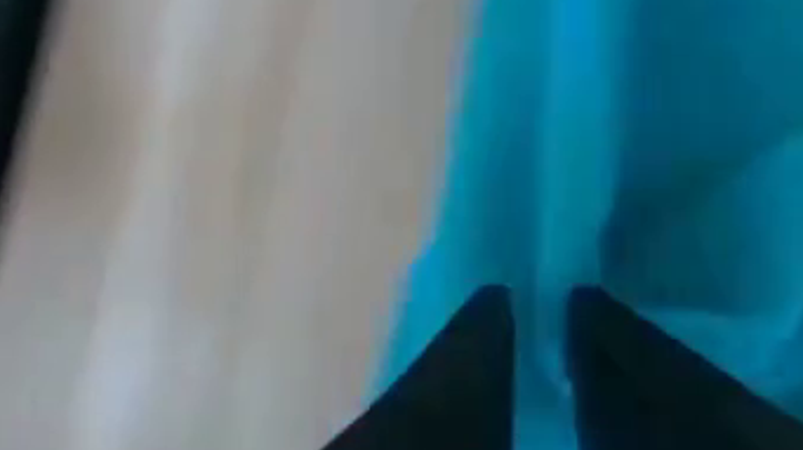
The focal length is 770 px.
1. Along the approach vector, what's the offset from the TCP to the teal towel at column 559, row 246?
3.2 centimeters or so.
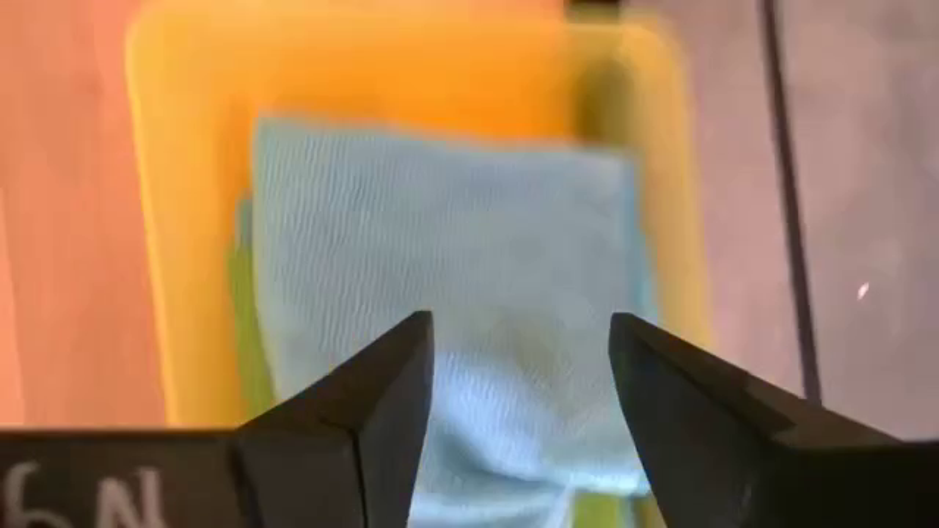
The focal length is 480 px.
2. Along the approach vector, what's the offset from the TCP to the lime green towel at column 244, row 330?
7.1 centimeters or so.
